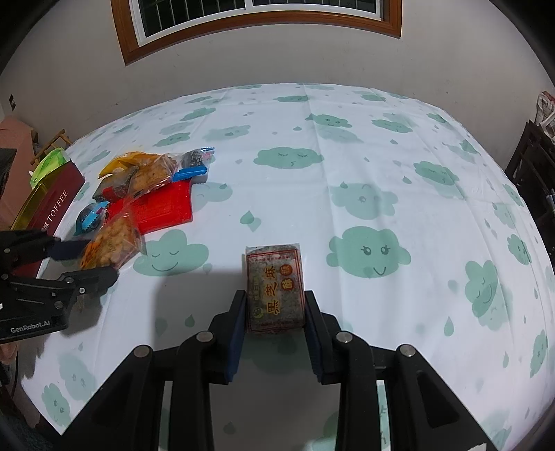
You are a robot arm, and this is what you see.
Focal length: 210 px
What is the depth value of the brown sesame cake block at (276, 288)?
About 110 millimeters.
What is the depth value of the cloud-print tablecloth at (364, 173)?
About 195 millimeters.
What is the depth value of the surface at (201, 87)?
About 916 millimeters.
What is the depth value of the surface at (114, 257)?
About 142 millimeters.
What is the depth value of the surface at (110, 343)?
About 113 millimeters.
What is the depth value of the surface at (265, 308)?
About 105 millimeters.
